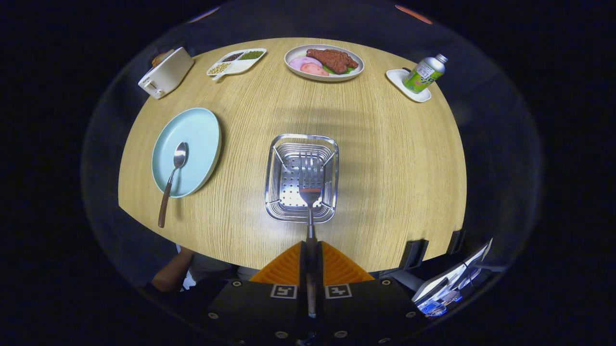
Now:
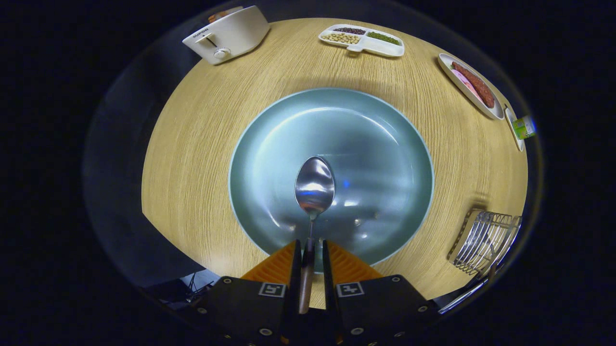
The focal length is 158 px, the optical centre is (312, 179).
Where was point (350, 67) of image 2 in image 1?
[213, 92]
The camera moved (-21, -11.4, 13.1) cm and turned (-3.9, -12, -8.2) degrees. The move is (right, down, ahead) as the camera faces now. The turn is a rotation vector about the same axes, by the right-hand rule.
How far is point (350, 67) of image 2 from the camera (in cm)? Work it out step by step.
Match in image 1: (213, 92)
Lens distortion: too large to triangulate
Depth ~ 17.7 cm
